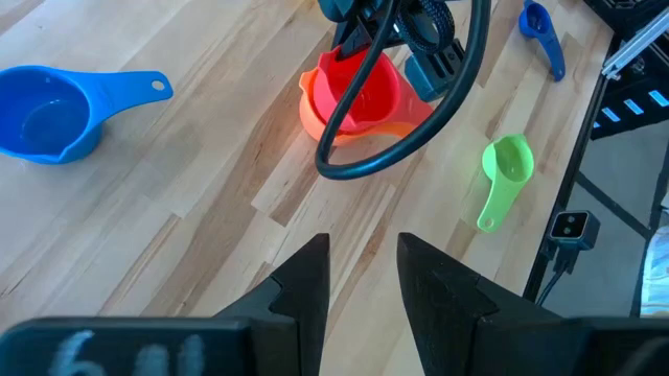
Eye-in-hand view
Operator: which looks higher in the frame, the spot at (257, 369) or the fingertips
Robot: The fingertips
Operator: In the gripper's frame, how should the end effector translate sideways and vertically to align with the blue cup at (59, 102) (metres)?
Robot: 0.262 metres to the left / 0.027 metres up
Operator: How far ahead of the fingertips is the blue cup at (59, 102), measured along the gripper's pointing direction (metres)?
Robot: Around 0.215 metres
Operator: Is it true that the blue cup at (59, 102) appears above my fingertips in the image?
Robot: Yes
